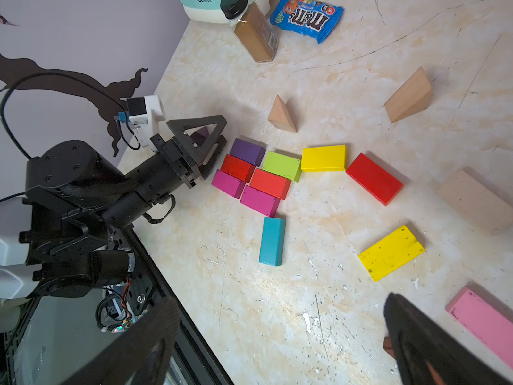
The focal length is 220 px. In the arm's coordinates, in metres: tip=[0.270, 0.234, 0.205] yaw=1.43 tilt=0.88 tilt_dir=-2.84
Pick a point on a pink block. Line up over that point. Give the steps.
Pink block: at (497, 333)
Where the gripper would land: (355, 278)
Error right in the picture ≈ 0.116 m
Error up in the picture ≈ -0.035 m
Picture right, in the arm's axes = (cos(yaw), sin(yaw)) = (cos(1.43), sin(1.43)) = (0.140, 0.990)
Picture up, in the arm's axes = (-sin(yaw), cos(yaw)) = (-0.990, 0.140)
Move = error right * picture right + error up * picture up = 0.116 * (0.140, 0.990) + (-0.035) * (-0.990, 0.140) = (0.051, 0.110) m
Goal = tip + move = (0.270, 0.234) + (0.051, 0.110) = (0.321, 0.344) m
Length of the move = sqrt(0.051^2 + 0.110^2) = 0.121 m
Lined up before moving (within 0.02 m)? 0.121 >= 0.02, so no
